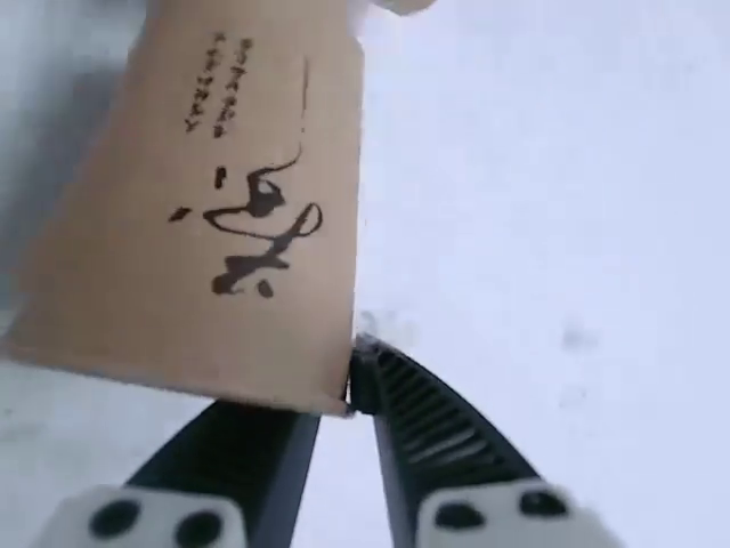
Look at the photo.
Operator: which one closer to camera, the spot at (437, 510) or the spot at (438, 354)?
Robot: Closer: the spot at (437, 510)
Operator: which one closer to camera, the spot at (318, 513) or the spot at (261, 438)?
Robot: Closer: the spot at (261, 438)
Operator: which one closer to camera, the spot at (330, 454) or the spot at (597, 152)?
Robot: Closer: the spot at (330, 454)
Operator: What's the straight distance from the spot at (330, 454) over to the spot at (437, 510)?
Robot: It comes to 12.3 cm.
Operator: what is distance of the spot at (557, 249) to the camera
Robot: 24.7 cm from the camera.
